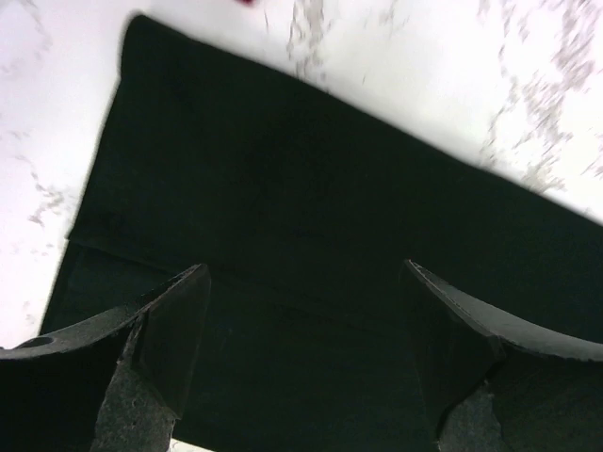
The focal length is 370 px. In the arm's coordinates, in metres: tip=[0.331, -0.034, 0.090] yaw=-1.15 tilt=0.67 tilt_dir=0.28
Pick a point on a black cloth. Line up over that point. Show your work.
Black cloth: at (233, 169)
Where the gripper would land: (289, 230)
Gap right in the image ≈ -0.032 m
Gap up in the image ≈ 0.038 m
Image right, in the arm's axes = (cos(yaw), sin(yaw)) = (cos(-1.15), sin(-1.15)) = (0.408, -0.913)
Image up, in the arm's axes = (-sin(yaw), cos(yaw)) = (0.913, 0.408)
Move = gap right × image right + gap up × image up = -0.032 × (0.408, -0.913) + 0.038 × (0.913, 0.408) = (0.022, 0.045) m
Target = tip + move = (0.331, -0.034) + (0.022, 0.045) = (0.353, 0.011) m
Length of the move = √(0.022² + 0.045²) = 0.050 m
Lined up to begin with (within 0.02 m)? 0.050 ≥ 0.02, so no
